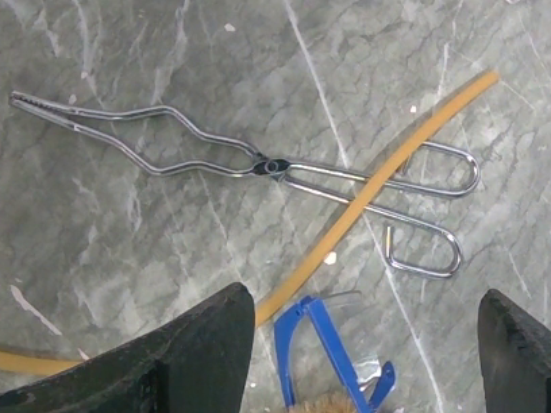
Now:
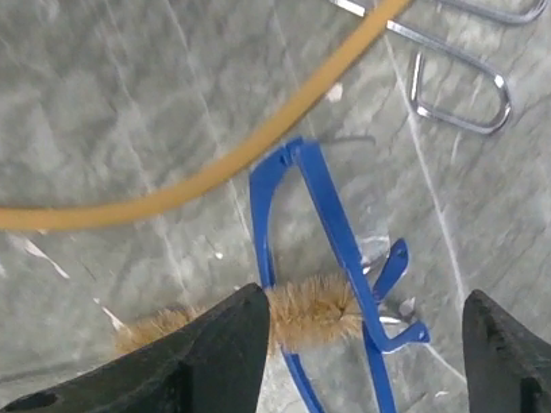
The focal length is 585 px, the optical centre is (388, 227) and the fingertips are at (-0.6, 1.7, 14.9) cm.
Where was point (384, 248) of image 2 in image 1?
[376, 370]
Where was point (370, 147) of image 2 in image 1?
[359, 296]
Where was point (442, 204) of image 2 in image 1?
[417, 332]
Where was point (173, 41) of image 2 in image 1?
[217, 234]
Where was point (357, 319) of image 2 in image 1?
out of view
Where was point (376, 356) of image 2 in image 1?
out of view
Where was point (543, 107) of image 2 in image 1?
[486, 252]
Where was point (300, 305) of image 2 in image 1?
out of view
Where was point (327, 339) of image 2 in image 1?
out of view
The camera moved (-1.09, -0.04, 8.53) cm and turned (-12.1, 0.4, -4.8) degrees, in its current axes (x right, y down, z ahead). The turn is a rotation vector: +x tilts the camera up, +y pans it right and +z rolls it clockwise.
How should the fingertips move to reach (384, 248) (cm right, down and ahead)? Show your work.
In image 1: (376, 370)
Lens distortion: small
With the camera's turn undone = (376, 370) rotated by (12.1, -0.4, 4.8) degrees = (366, 242)
Parallax in x = 366 - 384 = -18 px
Pixels from centre = 366 - 388 = -22 px
Depth = (focal length * move right - pixels from centre * move ahead) / parallax = (585 * (-1.09) - (-22) * 8.53) / (-18) = (-637.65 - (-187.66)) / (-18) = -449.99 / (-18) = 25.0 cm
Right of the camera = (x - centre x) * depth / focal length = (384 - 388) * 25.0 / 585 = -0.2 cm
Down from the camera = (y - centre y) * depth / focal length = (248 - 227) * 25.0 / 585 = 0.9 cm
From the fingertips = (right, down, depth) - fingertips = (-0.2, 0.9, 25.0) - (-0.6, 1.7, 14.9) = (0.4, -0.8, 10.1) cm
Between the fingers? no
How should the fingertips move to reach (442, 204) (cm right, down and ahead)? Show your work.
In image 1: (417, 332)
Lens distortion: small
With the camera's turn undone = (417, 332) rotated by (12.1, -0.4, 4.8) degrees = (409, 209)
Parallax in x = 409 - 442 = -33 px
Pixels from centre = 409 - 388 = 21 px
Depth = (focal length * move right - pixels from centre * move ahead) / parallax = (585 * (-1.09) - 21 * 8.53) / (-33) = (-637.65 - 179.13) / (-33) = -816.78 / (-33) = 24.8 cm
Right of the camera = (x - centre x) * depth / focal length = (442 - 388) * 24.8 / 585 = 2.3 cm
Down from the camera = (y - centre y) * depth / focal length = (204 - 227) * 24.8 / 585 = -1.0 cm
From the fingertips = (right, down, depth) - fingertips = (2.3, -1.0, 24.8) - (-0.6, 1.7, 14.9) = (2.9, -2.7, 9.9) cm
Between the fingers? no
